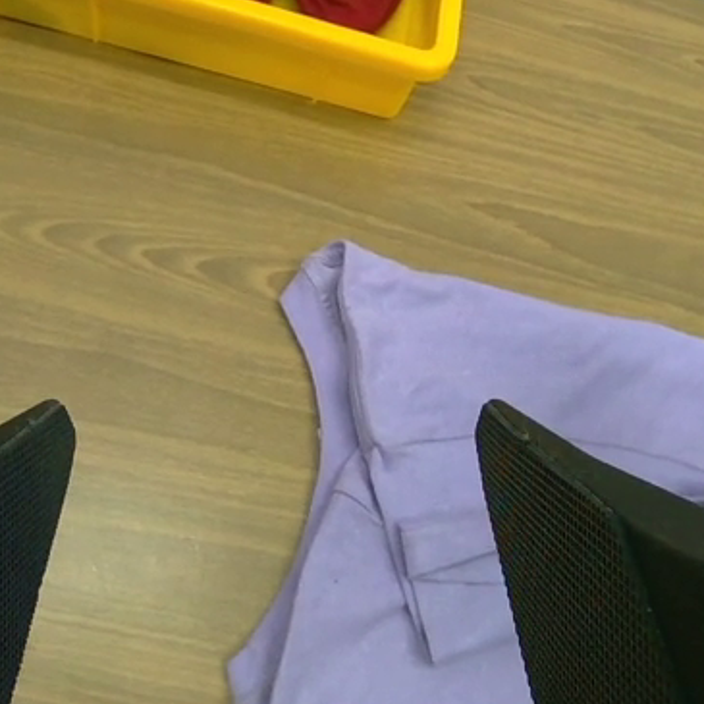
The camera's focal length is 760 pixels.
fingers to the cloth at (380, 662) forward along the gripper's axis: 1.2 cm
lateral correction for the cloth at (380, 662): right
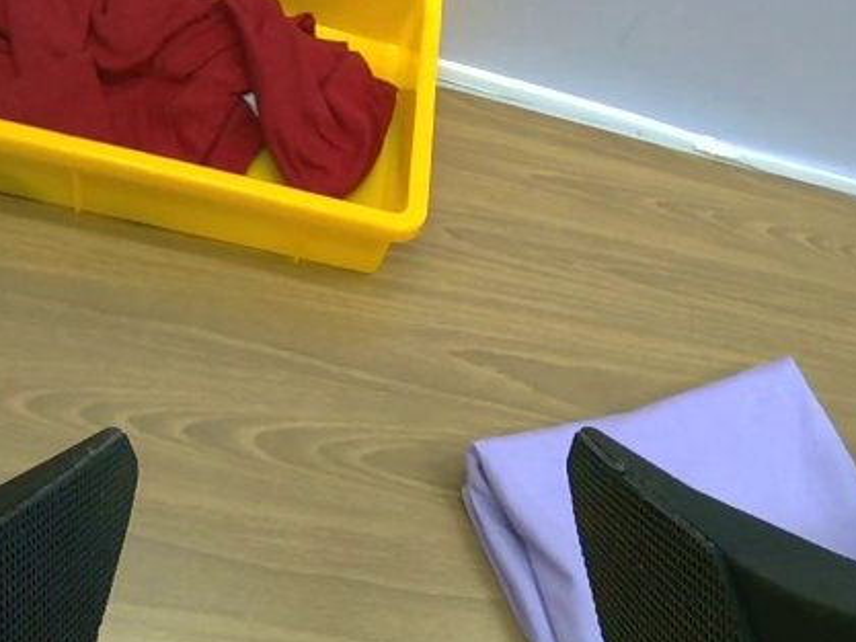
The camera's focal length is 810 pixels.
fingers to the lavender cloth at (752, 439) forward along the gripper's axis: 18.0 cm
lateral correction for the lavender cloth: right
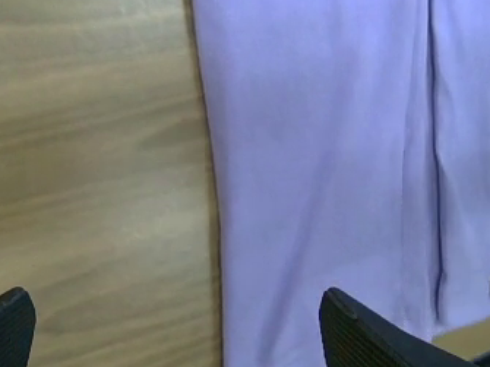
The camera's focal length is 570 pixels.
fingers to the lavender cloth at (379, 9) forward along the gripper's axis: 18.4 cm
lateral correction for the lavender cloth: right
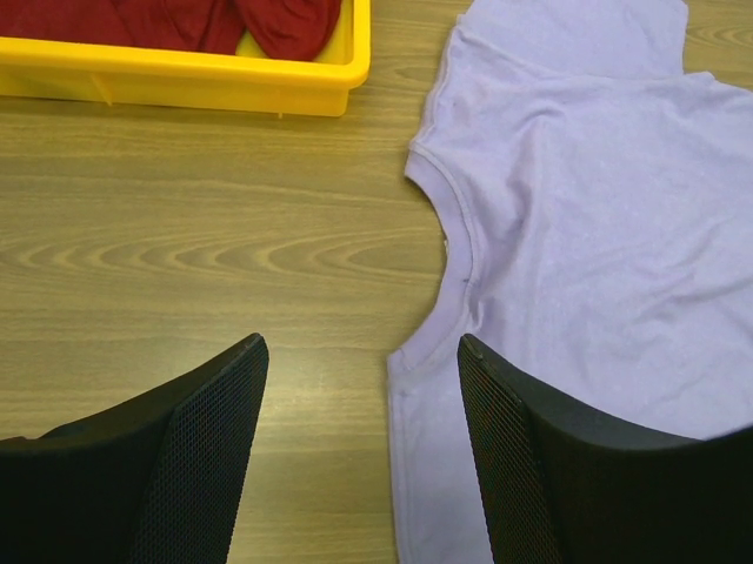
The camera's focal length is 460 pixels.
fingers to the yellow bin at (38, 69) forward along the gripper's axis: 22.7 cm
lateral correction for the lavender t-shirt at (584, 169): right
